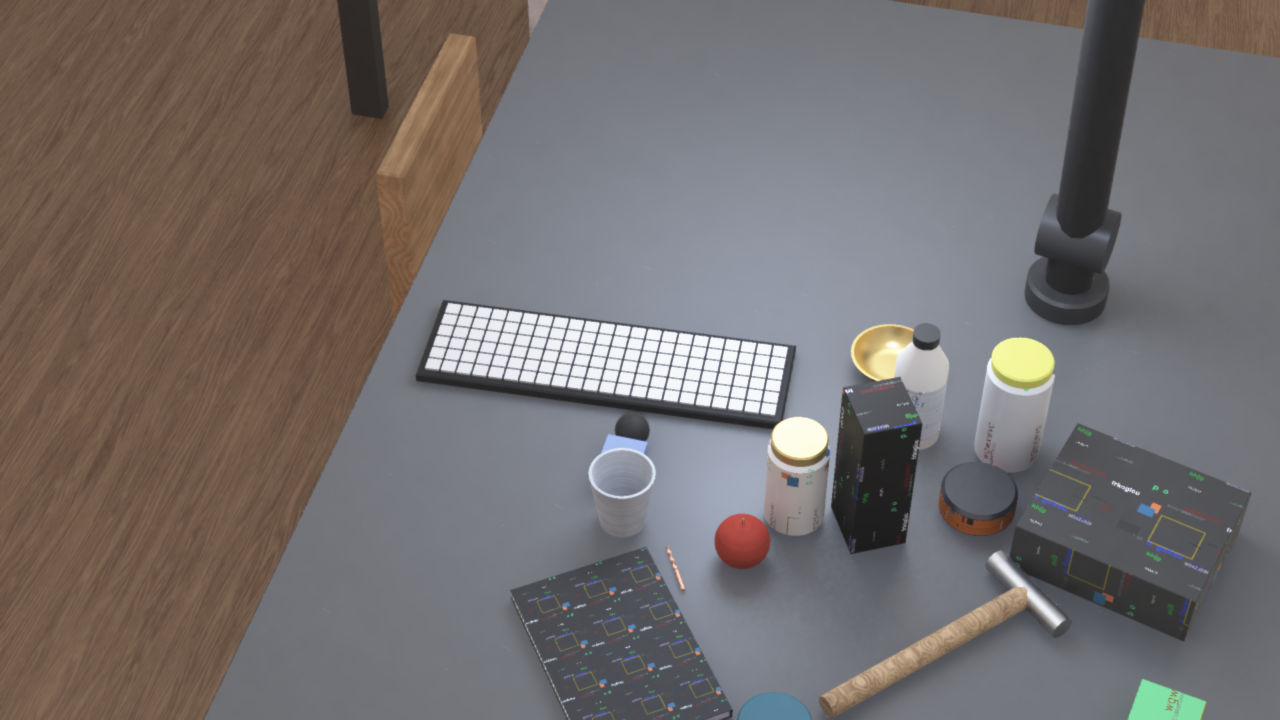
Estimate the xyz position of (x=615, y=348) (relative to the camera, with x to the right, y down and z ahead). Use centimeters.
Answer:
(-2.9, -1.4, 247.0)

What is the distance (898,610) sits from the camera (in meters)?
2.218

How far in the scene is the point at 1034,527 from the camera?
7.249 ft

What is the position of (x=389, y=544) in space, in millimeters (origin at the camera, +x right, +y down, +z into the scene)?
(-275, 203, 2282)

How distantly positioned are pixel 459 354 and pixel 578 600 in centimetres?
39.3

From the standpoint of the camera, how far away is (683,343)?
8.122ft

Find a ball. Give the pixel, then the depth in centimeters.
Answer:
(632,427), 235.4 centimeters

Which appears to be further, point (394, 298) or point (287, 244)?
point (287, 244)

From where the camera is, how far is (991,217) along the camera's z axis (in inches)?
104.64

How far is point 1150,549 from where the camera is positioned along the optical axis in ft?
7.180

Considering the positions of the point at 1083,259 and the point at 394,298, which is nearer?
the point at 1083,259

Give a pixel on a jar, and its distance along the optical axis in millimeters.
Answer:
(1014, 404), 2269 millimeters

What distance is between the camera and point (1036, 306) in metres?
2.522

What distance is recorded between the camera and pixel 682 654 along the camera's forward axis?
7.092 ft

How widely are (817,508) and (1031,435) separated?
0.845 feet

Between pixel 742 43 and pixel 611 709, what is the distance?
114.4 centimetres

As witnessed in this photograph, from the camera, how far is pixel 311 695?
2142 millimetres

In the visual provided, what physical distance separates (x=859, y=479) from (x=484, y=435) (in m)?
0.463

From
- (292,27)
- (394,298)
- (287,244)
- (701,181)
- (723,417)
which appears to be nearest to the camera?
(723,417)
